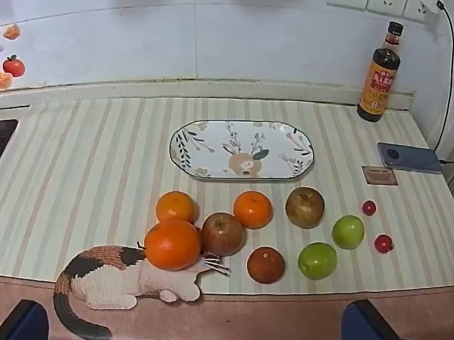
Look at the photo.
Operator: With a barrier placed midway between the reddish apple at x=223, y=233 and the brown apple at x=305, y=207, which side of it in the image, left or right, would the arm reach to grab the brown apple at x=305, y=207?
Robot: right
Operator: A slot cut to match the width of the oval plate at x=185, y=160 is used for the reddish apple at x=223, y=233. Is the slot too wide or too narrow for it?
Robot: too wide
Operator: Rotate this image 180 degrees: would the bottle at x=380, y=76 then appear higher than the dark round fruit at x=265, y=265?
Robot: no
Operator: Where should a highlight box go to cover the striped cloth at x=87, y=175, right or left?
Robot: left
Operator: To push the dark round fruit at x=265, y=265 toward the bottle at x=380, y=76, should I put my hand on the left or right side of the dark round fruit at x=265, y=265, as seen from the camera?
Robot: left
